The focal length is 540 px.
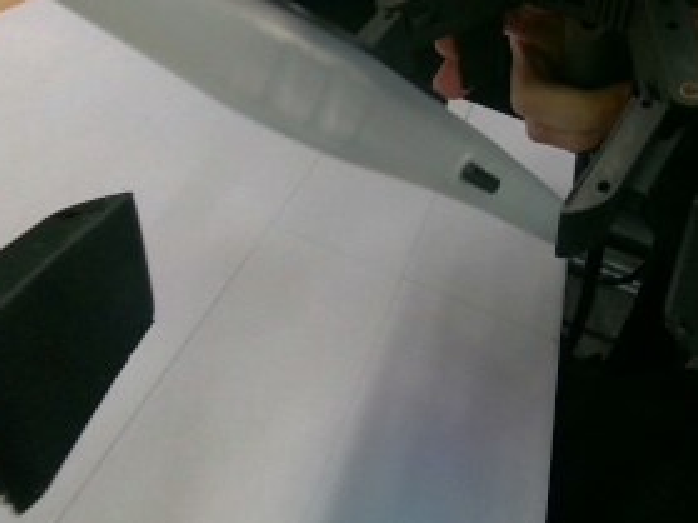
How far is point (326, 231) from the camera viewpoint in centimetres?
36.6

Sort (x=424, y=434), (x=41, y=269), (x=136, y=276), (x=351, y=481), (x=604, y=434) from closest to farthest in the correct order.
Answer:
(x=41, y=269) → (x=136, y=276) → (x=351, y=481) → (x=424, y=434) → (x=604, y=434)

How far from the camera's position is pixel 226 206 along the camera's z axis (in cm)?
36.3

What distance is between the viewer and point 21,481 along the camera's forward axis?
6.5 centimetres

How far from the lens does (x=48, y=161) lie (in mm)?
360

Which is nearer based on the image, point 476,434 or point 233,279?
point 476,434

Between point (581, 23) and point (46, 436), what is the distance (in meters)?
0.208

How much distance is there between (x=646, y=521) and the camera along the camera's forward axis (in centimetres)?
26.8

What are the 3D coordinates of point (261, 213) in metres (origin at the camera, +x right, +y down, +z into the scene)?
(-0.058, -0.032, 0.365)

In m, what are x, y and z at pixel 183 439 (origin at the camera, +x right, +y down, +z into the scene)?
(-0.076, 0.082, 0.254)

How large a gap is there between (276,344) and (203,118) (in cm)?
21.0

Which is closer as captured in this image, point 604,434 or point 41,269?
point 41,269

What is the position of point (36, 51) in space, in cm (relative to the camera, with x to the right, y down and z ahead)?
(-24.8, -16.7, 44.1)

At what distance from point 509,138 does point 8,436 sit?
1.608 ft

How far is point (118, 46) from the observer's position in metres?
0.469

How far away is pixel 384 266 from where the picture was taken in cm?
35.5

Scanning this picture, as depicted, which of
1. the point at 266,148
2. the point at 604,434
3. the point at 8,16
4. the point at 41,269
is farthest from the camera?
the point at 8,16

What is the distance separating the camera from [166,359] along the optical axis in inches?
11.04

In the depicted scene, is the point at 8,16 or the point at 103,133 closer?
the point at 103,133

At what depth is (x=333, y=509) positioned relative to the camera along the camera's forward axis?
246 mm

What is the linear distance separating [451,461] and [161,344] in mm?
160

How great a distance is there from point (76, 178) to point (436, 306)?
0.243m

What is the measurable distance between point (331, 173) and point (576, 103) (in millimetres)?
219
